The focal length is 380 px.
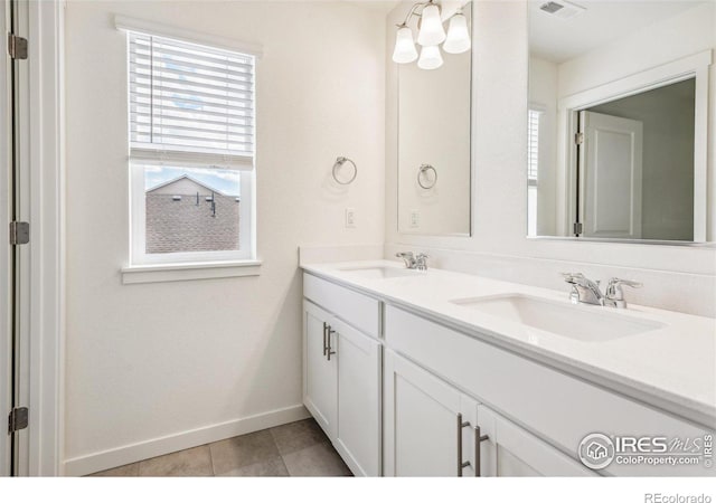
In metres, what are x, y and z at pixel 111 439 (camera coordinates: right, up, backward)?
(-1.12, -0.85, -1.71)

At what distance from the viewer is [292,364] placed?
209cm

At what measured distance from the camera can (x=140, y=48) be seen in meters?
1.71

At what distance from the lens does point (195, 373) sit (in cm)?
186

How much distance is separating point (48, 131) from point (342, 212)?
52.8 inches

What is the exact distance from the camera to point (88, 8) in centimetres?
161

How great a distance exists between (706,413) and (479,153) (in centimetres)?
134

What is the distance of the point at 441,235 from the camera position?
1.90 metres

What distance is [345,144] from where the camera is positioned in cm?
218

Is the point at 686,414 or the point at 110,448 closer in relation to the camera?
the point at 686,414

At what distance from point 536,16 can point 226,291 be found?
5.85 feet

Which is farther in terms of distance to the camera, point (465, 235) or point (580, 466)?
point (465, 235)

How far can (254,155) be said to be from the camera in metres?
1.95

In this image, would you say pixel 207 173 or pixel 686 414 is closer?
pixel 686 414

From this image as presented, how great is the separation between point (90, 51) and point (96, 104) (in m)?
0.22

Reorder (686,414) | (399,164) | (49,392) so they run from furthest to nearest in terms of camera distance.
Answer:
(399,164), (49,392), (686,414)

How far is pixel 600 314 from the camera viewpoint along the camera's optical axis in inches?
40.6

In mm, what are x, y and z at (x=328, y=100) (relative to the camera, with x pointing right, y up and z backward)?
(-166, 851, -2119)

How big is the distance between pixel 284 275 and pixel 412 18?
1555 mm

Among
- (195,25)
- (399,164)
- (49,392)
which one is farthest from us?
(399,164)

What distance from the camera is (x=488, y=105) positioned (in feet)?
5.33

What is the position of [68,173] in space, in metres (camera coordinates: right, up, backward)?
(-1.22, 0.33, -1.59)

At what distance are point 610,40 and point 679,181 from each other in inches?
19.8
